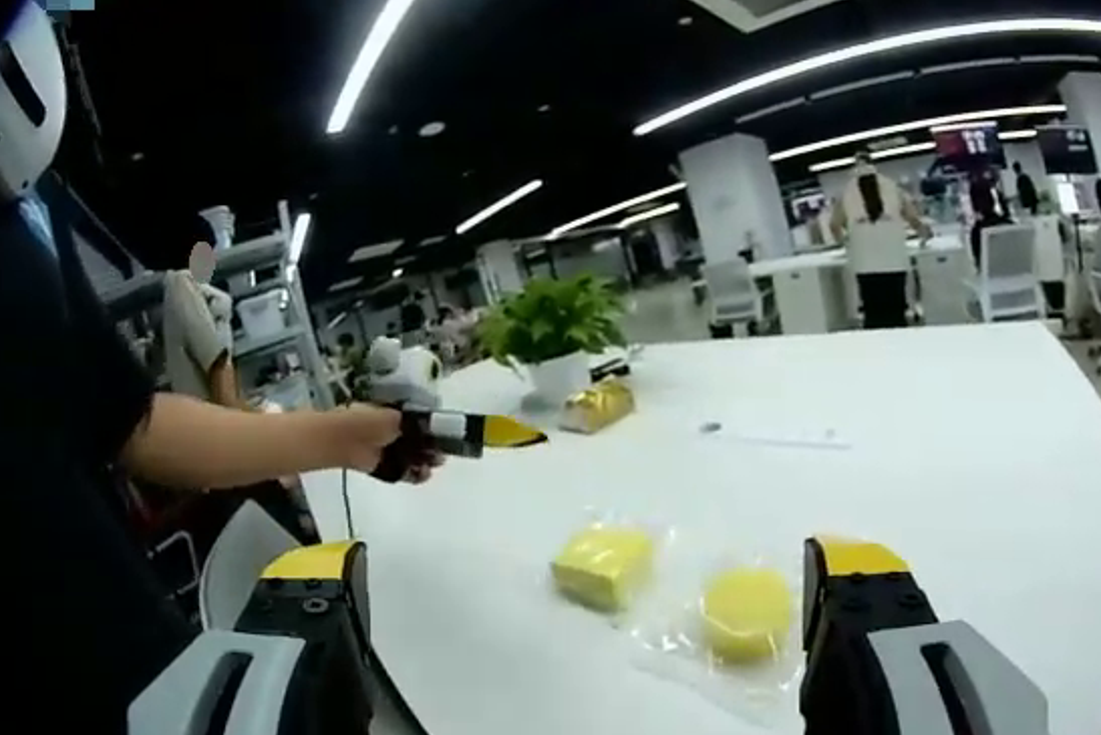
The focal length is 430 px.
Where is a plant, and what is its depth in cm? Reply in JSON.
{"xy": [560, 317], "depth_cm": 95.1}
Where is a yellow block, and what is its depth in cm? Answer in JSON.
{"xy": [604, 562], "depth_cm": 36.5}
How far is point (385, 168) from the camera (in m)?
3.553
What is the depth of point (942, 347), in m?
0.650
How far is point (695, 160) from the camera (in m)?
5.074
